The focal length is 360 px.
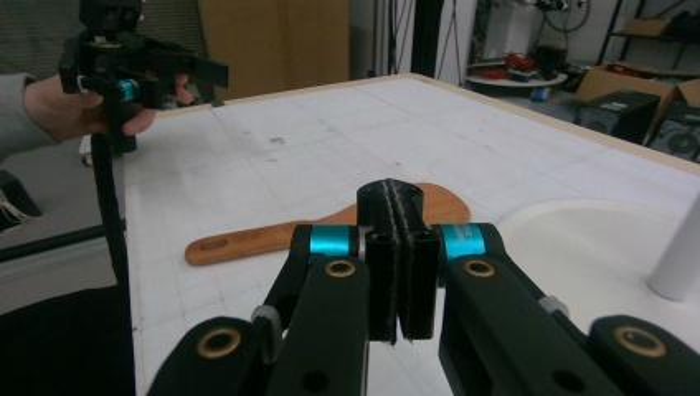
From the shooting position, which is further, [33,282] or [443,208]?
[33,282]

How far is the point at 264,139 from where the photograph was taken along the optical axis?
1.491 feet

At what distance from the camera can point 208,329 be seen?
53mm

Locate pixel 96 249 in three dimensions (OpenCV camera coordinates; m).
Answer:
(-0.922, 0.192, 1.297)

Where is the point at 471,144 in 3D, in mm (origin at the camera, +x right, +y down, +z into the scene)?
(146, -64, 432)

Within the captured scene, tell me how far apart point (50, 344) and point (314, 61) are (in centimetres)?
185.3

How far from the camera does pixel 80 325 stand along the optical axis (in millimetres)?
322

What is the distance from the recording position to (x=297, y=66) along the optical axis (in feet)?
6.293

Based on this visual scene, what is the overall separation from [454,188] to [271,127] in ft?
0.879

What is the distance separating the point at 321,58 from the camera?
6.410ft

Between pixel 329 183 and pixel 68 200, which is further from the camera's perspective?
pixel 68 200

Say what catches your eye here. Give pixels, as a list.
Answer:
- spatula (335, 218)

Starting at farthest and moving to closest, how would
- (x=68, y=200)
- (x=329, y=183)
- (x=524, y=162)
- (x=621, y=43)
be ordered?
(x=621, y=43), (x=68, y=200), (x=524, y=162), (x=329, y=183)

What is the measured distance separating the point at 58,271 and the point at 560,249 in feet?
4.899

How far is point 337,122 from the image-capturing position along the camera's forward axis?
1.646ft

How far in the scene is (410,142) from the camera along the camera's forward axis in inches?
17.25

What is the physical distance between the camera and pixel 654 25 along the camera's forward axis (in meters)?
2.245

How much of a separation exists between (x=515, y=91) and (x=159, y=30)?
8.091 feet
